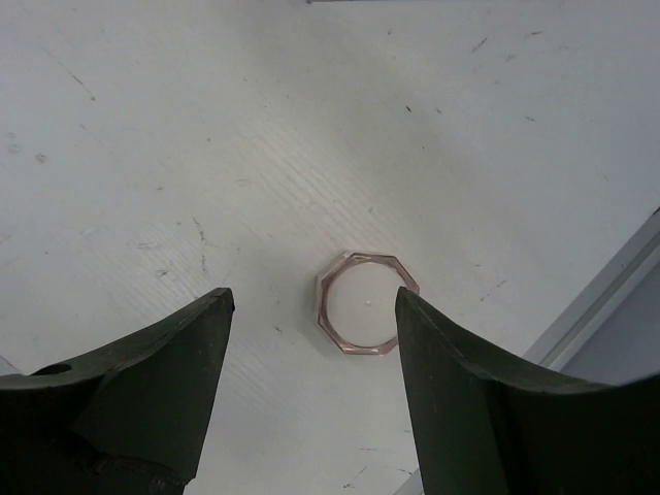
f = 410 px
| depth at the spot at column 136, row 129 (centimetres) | 25.1 |
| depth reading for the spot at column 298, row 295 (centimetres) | 27.3 |
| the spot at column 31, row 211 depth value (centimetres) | 24.5 |
